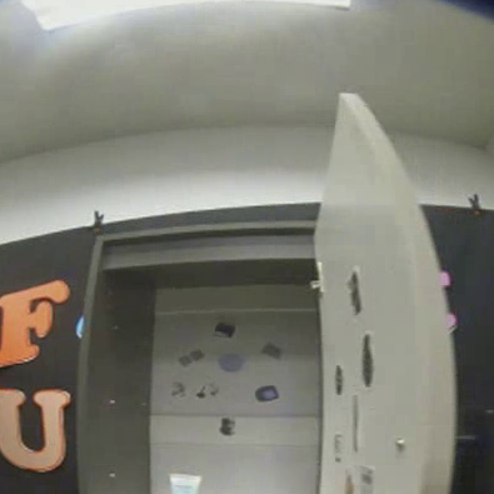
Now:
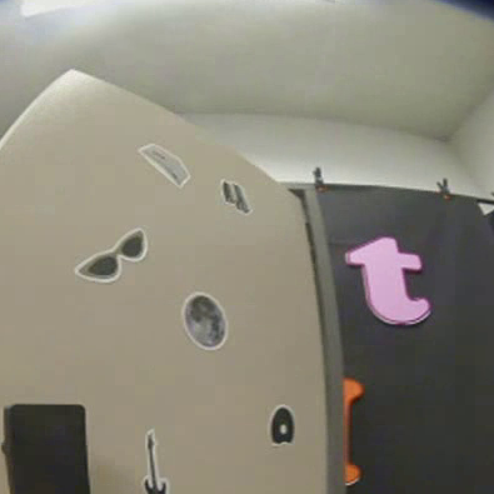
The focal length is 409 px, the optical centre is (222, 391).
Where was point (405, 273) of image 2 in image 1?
[444, 291]
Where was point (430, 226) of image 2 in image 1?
[461, 243]
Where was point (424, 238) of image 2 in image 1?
[454, 255]
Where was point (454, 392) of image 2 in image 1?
[478, 402]
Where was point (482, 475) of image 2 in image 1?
out of view
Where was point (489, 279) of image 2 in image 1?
out of view
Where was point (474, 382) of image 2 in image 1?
out of view
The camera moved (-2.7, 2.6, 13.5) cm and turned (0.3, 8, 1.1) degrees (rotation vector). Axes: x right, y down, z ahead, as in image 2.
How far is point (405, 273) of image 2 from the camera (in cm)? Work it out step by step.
Same point in image 1: (444, 291)
Lens distortion: too large to triangulate
Depth by eye: about 97.1 cm
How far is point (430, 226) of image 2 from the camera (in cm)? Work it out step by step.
Same point in image 1: (461, 243)
Lens distortion: too large to triangulate
Depth by eye: about 98.9 cm
